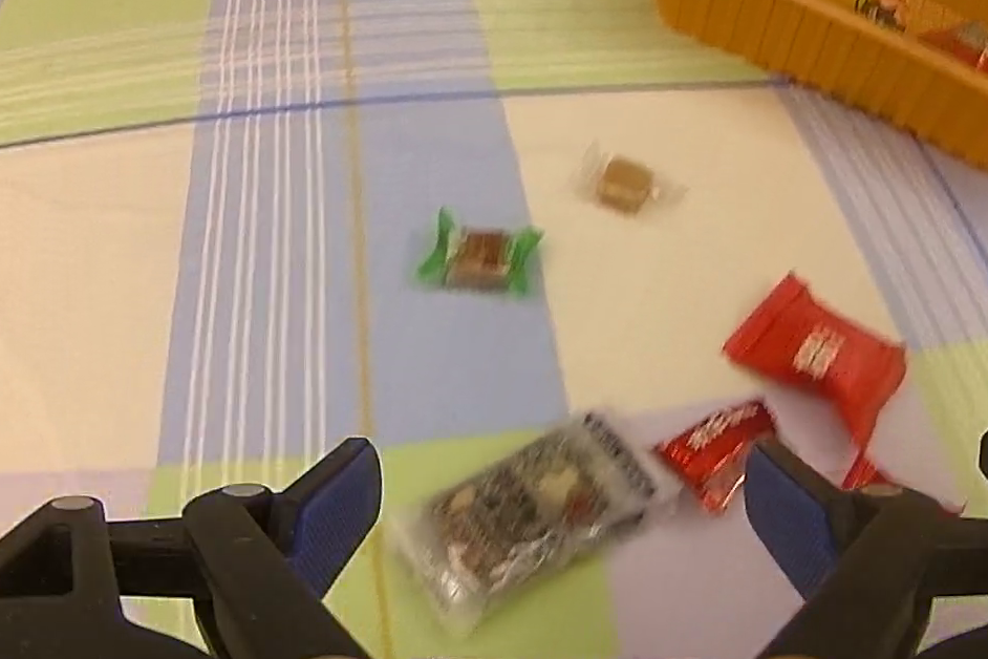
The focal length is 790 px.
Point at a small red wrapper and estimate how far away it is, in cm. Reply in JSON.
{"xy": [715, 443], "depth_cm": 26.0}
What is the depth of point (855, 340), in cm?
27.9
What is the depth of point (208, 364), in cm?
26.8
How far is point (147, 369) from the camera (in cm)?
26.2
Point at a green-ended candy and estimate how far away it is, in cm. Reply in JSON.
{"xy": [478, 258], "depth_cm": 29.6}
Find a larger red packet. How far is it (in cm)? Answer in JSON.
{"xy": [815, 354], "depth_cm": 27.6}
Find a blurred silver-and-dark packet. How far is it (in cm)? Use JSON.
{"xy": [531, 516], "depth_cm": 22.8}
